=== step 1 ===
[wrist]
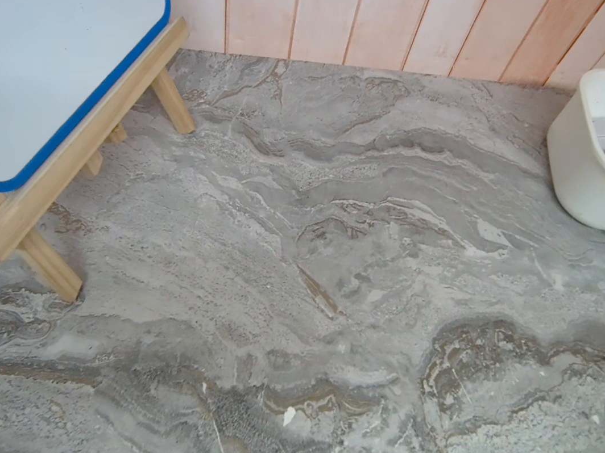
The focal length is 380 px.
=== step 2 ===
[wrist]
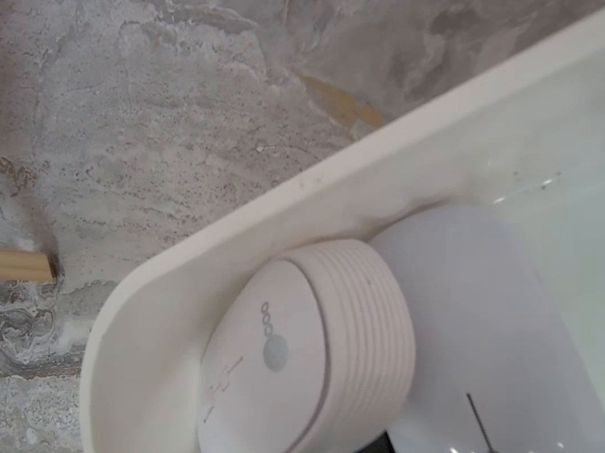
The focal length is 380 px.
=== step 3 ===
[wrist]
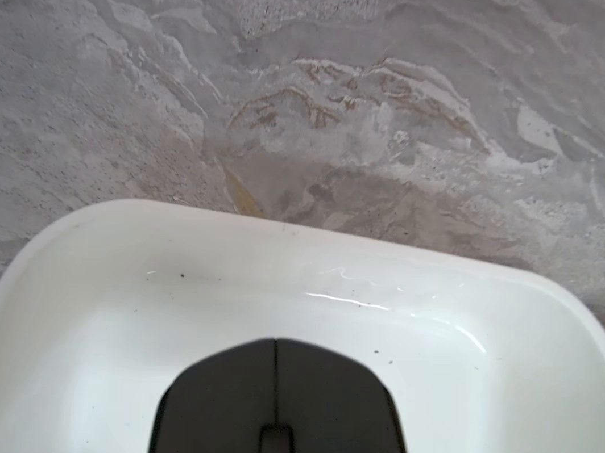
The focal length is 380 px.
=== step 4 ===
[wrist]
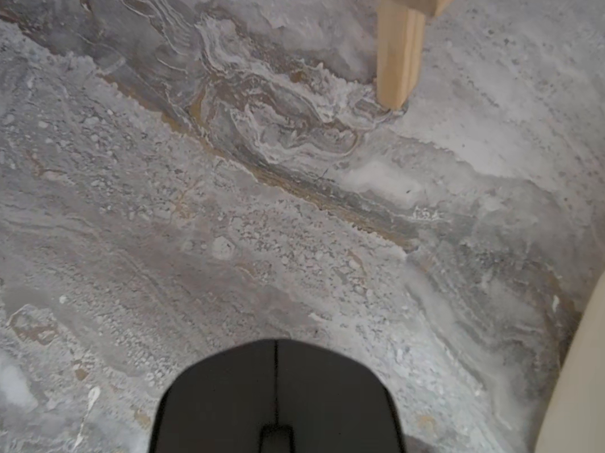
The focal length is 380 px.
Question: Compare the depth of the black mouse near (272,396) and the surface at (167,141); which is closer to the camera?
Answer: the black mouse near (272,396)

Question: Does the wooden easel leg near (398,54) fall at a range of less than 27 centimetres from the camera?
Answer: yes

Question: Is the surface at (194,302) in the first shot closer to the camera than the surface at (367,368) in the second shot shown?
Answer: no

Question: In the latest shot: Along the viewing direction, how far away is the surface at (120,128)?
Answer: 17.6 centimetres

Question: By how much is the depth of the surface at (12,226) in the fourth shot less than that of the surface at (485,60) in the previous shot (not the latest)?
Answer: 8.3 centimetres

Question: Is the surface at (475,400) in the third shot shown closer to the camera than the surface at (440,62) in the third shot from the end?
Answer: no

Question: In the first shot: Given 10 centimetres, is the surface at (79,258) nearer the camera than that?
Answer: no

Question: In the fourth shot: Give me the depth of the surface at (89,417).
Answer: 16.1 centimetres

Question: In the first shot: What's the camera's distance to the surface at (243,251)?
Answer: 31.3 centimetres

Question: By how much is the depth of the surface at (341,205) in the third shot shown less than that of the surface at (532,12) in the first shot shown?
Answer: 24.5 centimetres

